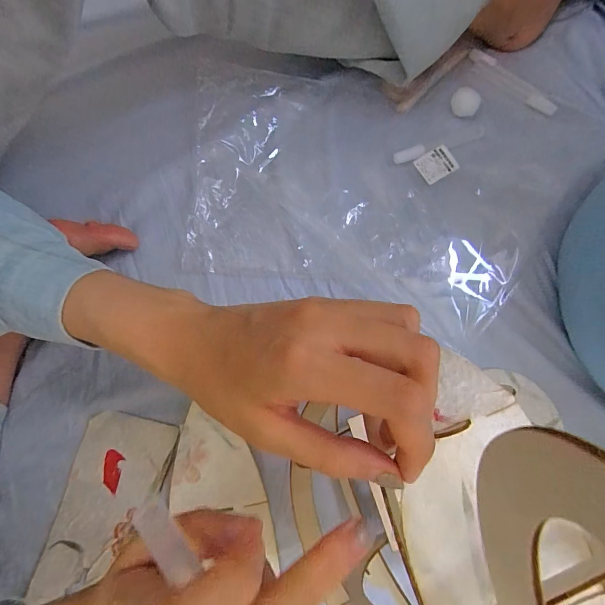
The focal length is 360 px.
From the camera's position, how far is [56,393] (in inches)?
13.17

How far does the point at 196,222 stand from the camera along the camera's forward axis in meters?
0.35

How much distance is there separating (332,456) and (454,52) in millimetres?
462

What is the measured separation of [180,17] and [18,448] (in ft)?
1.28

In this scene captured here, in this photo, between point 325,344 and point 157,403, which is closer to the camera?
point 325,344

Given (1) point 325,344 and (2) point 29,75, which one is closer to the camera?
(1) point 325,344

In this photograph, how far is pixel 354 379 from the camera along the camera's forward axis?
0.14m

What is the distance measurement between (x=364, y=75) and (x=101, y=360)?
1.270 feet

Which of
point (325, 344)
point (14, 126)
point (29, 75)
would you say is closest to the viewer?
point (325, 344)

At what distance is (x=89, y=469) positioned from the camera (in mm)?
311

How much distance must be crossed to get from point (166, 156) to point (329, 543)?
1.202ft

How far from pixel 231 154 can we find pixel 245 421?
0.923 ft

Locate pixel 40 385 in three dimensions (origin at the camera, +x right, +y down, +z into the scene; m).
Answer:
(-0.245, 0.077, 0.338)

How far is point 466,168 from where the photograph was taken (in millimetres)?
376

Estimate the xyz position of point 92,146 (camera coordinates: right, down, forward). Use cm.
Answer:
(-22.2, -16.4, 38.0)

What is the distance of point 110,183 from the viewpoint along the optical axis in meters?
0.37

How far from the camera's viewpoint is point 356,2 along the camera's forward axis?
1.000ft

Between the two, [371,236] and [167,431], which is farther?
[371,236]

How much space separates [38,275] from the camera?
0.677ft

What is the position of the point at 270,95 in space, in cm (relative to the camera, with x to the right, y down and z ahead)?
(-3.3, -21.1, 36.7)

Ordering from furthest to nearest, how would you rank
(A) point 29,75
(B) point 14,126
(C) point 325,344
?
(B) point 14,126, (A) point 29,75, (C) point 325,344

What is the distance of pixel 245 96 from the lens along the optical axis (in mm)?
369

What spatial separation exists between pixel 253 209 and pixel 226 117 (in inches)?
3.90
